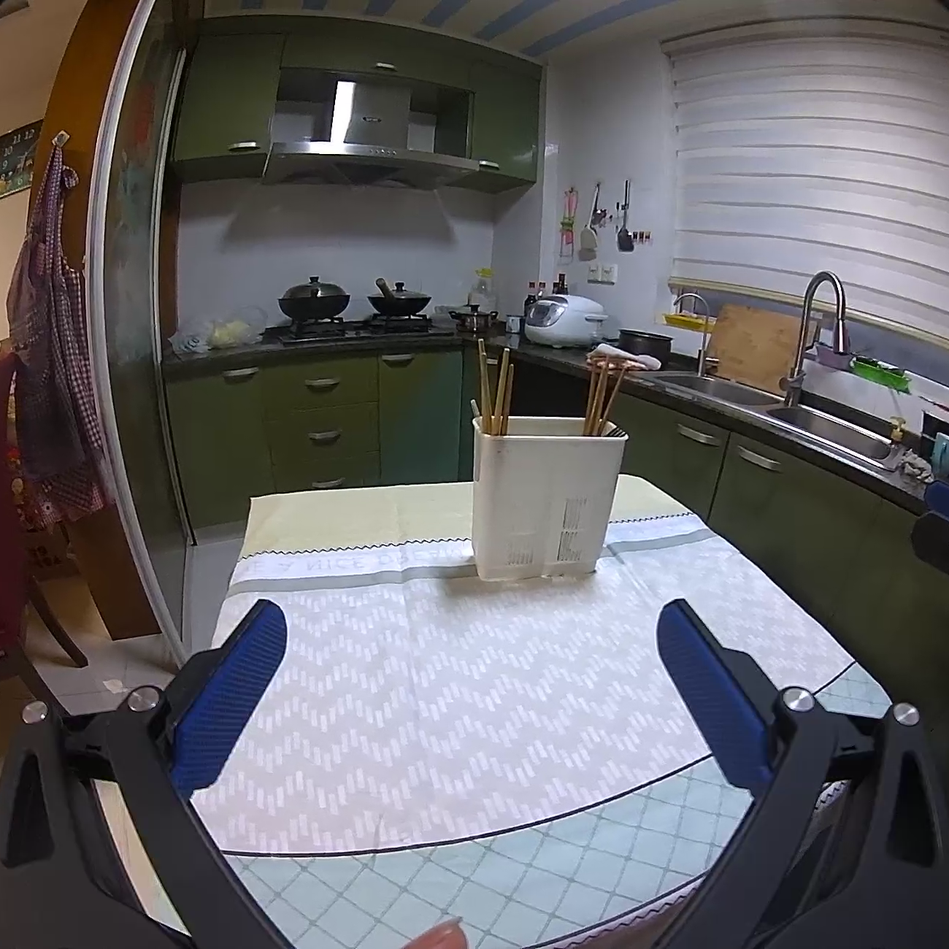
Would the sink tap near column 793, row 380 be cut away before the middle if you cropped the photo bit by bit from its left side?
Options: yes | no
Answer:
no
The sink tap near column 793, row 380 should sit in the middle of the final image. Trimming is not allowed, only adding canvas: which side, left or right?
Options: right | left
Answer:
right
